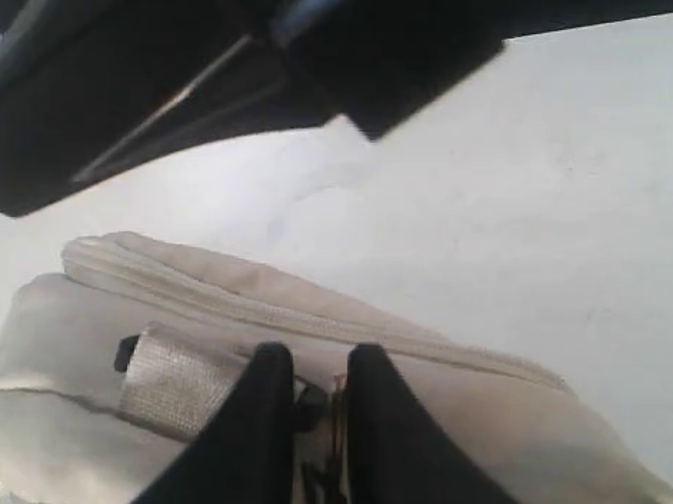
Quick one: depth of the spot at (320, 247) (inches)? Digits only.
20.5
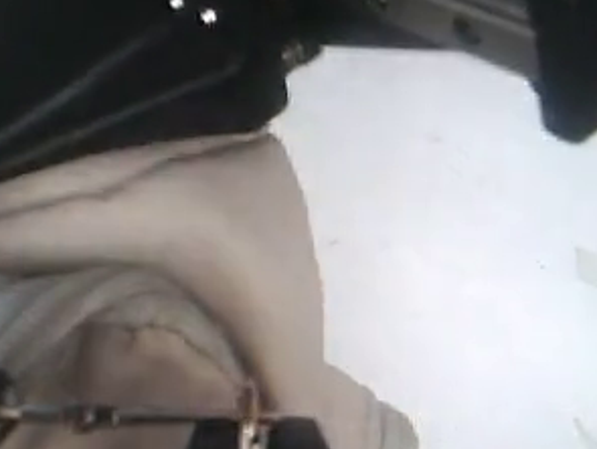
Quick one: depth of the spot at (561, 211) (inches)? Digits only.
19.3
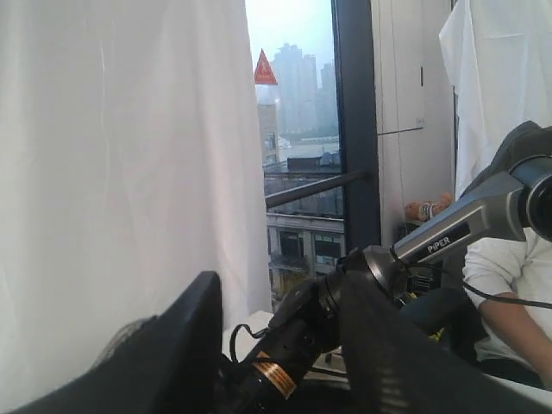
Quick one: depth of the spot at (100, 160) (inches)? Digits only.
30.6
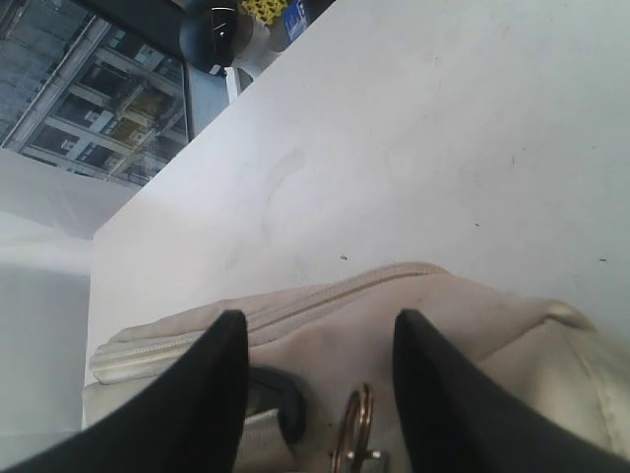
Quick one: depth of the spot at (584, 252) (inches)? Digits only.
10.5
